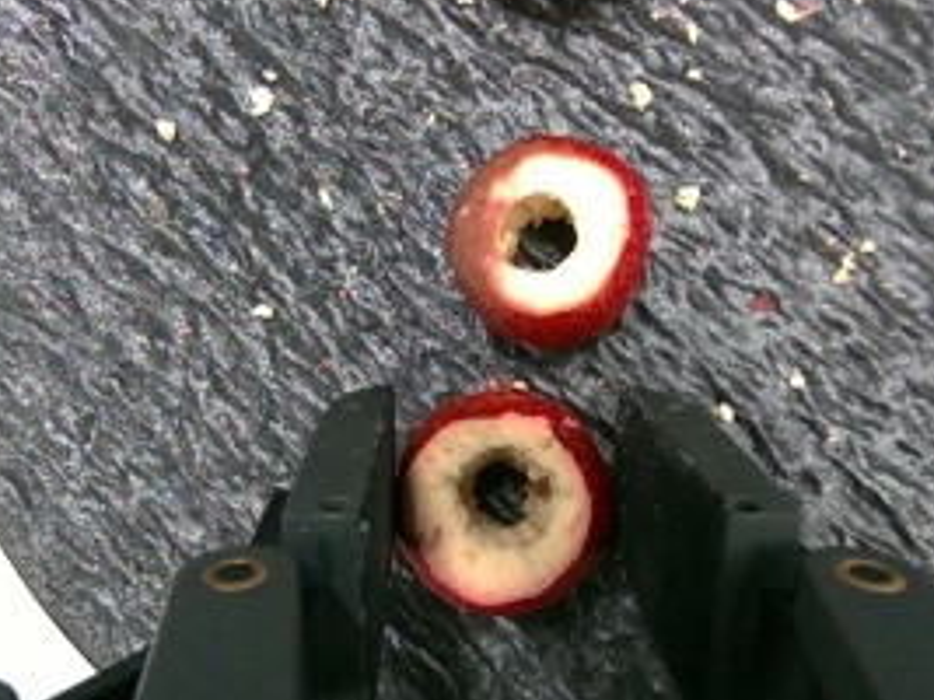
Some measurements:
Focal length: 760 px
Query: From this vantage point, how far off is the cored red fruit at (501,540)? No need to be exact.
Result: It's roughly 8 cm from the lens.
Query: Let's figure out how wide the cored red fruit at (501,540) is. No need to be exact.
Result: I'd say 2 cm.
